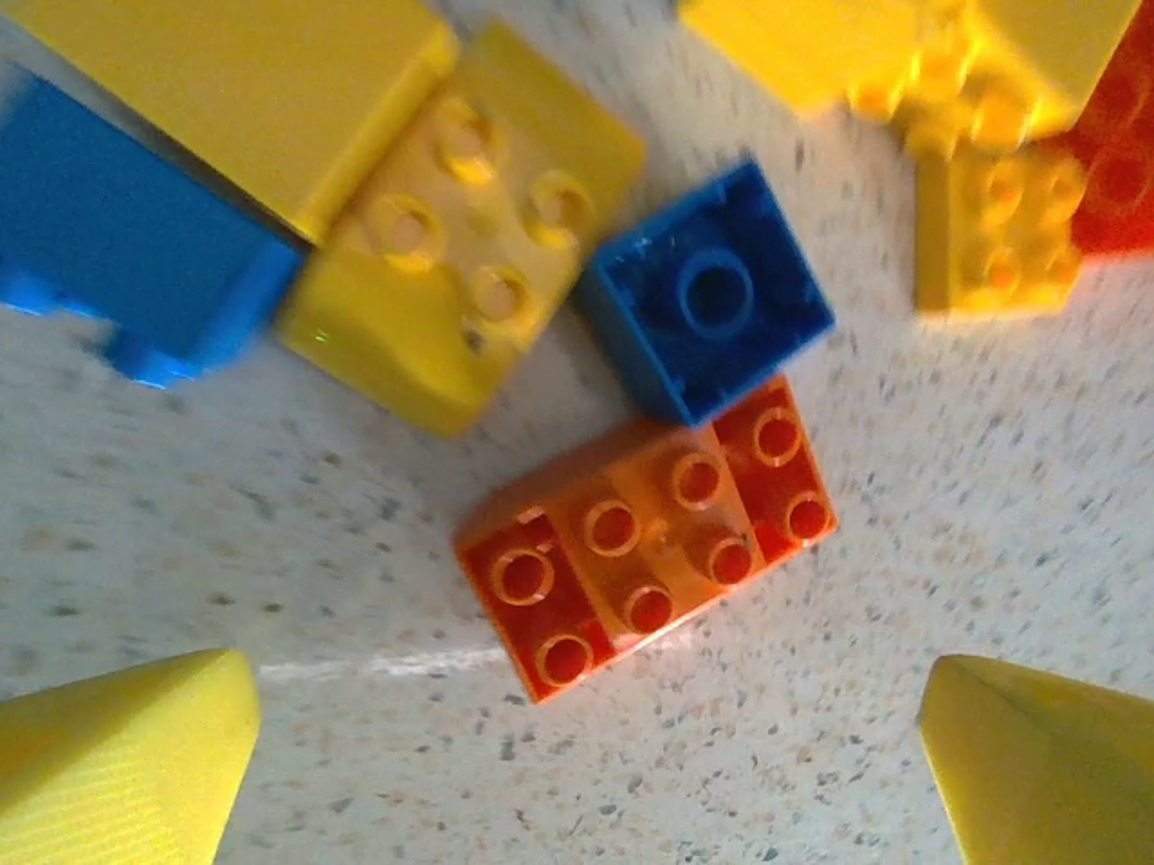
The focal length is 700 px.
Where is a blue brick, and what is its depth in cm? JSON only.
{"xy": [704, 298], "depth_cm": 11.5}
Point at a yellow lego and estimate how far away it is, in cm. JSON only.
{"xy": [455, 253], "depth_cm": 10.2}
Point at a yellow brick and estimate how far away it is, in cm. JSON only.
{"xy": [996, 251], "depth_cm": 13.9}
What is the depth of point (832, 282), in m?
0.143
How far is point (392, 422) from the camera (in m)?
0.122
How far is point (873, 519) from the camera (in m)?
0.154
